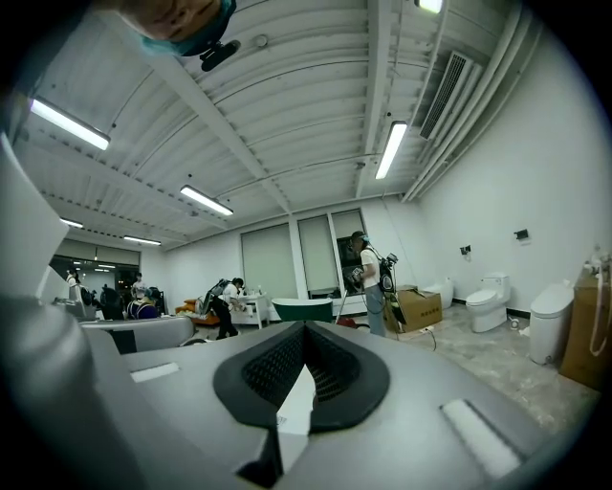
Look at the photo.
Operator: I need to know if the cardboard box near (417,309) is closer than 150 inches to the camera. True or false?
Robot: true
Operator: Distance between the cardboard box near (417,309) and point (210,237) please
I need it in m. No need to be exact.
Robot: 5.22 metres
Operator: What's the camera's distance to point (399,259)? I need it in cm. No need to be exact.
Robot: 282 centimetres
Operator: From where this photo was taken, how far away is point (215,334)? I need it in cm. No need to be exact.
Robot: 244 centimetres
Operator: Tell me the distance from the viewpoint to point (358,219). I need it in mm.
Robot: 3365 millimetres
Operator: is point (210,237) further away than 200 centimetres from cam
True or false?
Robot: true
